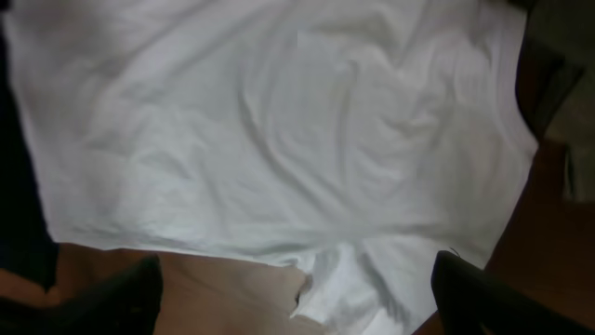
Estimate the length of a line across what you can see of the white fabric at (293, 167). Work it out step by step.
Actual size ≈ 67.0 cm
Edges: (35, 167), (528, 167)
Apparent size = 528 − 35 = 493 px
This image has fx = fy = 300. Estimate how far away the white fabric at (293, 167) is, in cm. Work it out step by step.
Depth = focal length × actual size / apparent size = 300 × 67.0 / 493 = 40.8 cm
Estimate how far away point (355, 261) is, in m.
0.380
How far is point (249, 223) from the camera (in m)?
0.404
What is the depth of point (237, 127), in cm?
38.3
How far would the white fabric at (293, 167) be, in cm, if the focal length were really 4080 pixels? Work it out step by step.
Depth = focal length × actual size / apparent size = 4080 × 67.0 / 493 = 554.5 cm
